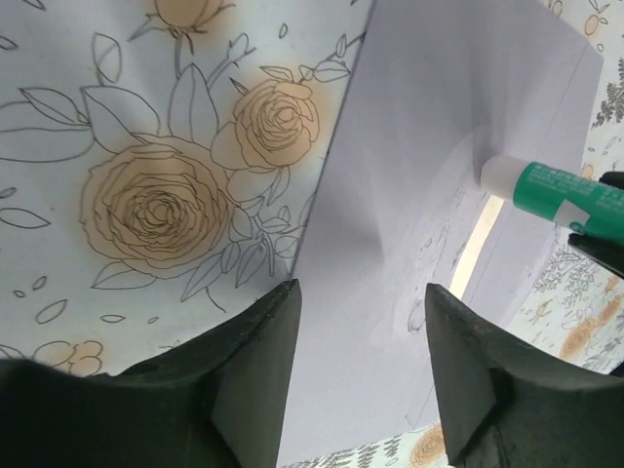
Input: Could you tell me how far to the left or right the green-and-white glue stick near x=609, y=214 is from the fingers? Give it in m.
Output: Right by 0.083 m
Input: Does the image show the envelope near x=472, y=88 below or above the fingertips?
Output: Above
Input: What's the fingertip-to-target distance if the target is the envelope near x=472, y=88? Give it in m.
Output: 0.087 m
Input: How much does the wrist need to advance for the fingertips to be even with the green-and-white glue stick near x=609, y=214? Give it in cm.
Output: 1.3 cm
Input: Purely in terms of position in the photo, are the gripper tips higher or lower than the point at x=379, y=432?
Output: Higher
